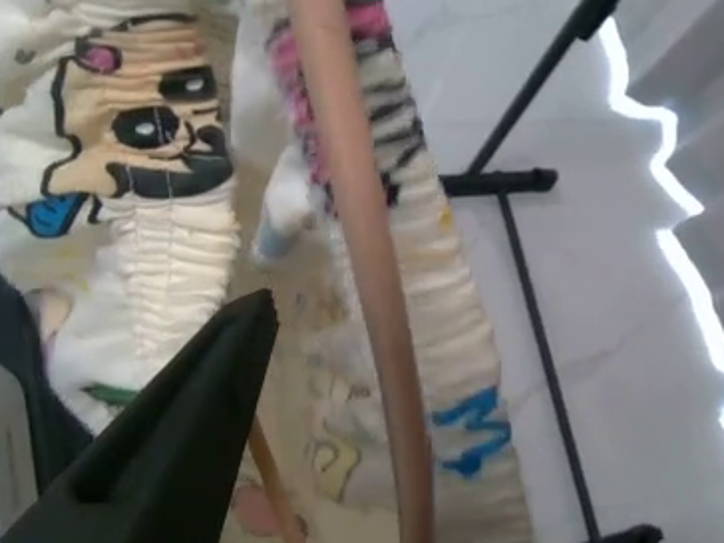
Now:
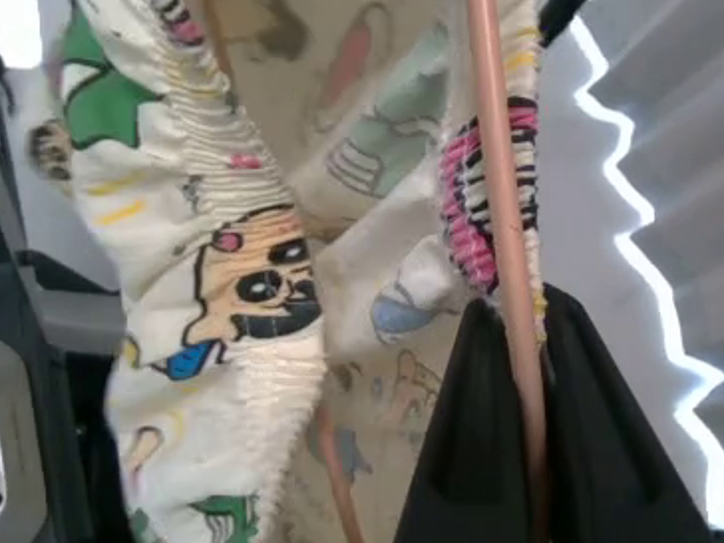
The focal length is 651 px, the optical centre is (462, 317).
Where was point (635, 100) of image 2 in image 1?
[675, 97]
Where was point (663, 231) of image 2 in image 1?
[708, 228]
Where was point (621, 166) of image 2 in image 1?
[669, 164]
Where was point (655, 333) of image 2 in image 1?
[697, 337]
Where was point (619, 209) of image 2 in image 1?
[663, 204]
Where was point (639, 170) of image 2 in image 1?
[688, 167]
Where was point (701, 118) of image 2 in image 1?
out of view
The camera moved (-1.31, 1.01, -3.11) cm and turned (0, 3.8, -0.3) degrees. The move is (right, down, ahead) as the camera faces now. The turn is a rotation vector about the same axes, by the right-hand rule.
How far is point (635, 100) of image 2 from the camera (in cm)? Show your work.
In image 1: (675, 97)
Lens distortion: small
With the camera's turn undone = (675, 97) rotated by (0, -3.8, 0.3) degrees = (629, 102)
Shift in x = 629 - 635 = -6 px, too small to triangulate
Depth ≈ 152.0 cm
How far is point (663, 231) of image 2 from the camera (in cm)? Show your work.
In image 1: (708, 228)
Lens distortion: small
With the camera's turn undone = (708, 228) rotated by (0, -3.8, 0.3) degrees = (660, 231)
Shift in x = 660 - 663 = -3 px, too small to triangulate
Depth ≈ 148.2 cm
